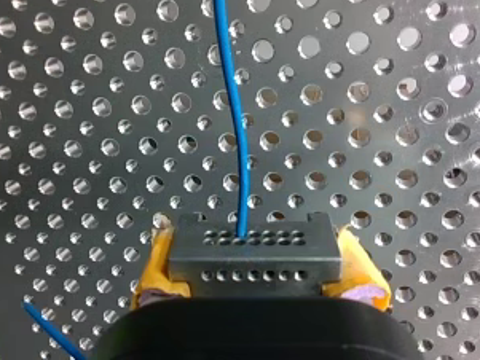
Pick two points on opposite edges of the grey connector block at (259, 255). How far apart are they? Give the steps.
Real span ≈ 4.0 cm
Edges: (169, 257), (338, 254)
Apparent span = √((338 - 169)² + (257 - 254)²) = 169 px
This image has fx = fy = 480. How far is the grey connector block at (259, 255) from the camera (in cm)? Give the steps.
Distance from the camera = focal length × real span / apparent span = 480 × 4.0 / 169 = 11.4 cm
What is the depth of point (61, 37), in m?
0.222
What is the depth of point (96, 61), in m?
0.223
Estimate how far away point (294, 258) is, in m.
0.113
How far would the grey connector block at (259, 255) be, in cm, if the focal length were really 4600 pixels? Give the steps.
Distance from the camera = focal length × real span / apparent span = 4600 × 4.0 / 169 = 108.9 cm
